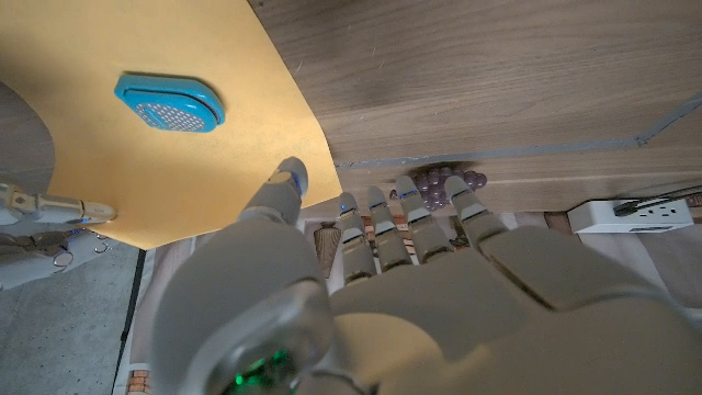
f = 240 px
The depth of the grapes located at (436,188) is 34.3 centimetres.
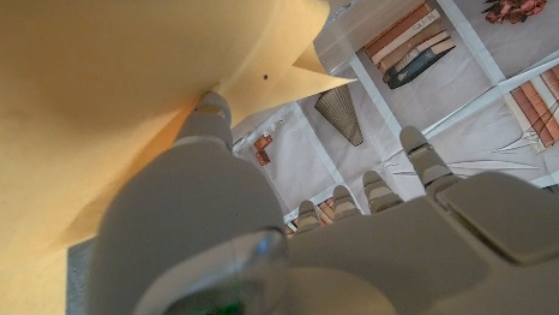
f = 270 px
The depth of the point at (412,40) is 45.2 centimetres.
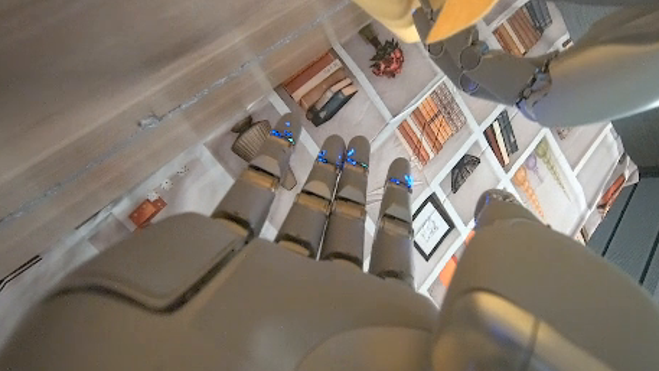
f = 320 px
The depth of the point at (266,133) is 53.9 centimetres.
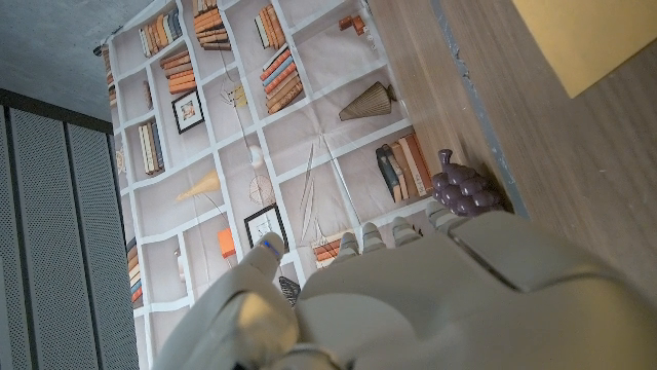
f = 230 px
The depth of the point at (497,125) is 21.7 centimetres.
